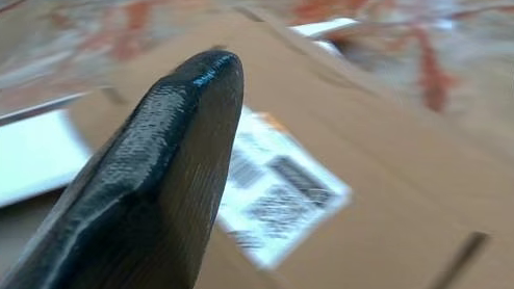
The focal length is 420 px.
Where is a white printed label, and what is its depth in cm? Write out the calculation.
Position in the image: (280, 192)
Edges: (228, 232), (302, 148)
Size in the image = √((302 − 228)² + (232 − 148)²) = 112 px
True size ≈ 5.2 cm
Distance = focal length × true size ÷ size in the image = 420 × 5.2 ÷ 112 = 19.5 cm
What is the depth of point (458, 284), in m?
0.16
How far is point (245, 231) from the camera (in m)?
0.18
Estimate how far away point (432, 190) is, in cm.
18.7
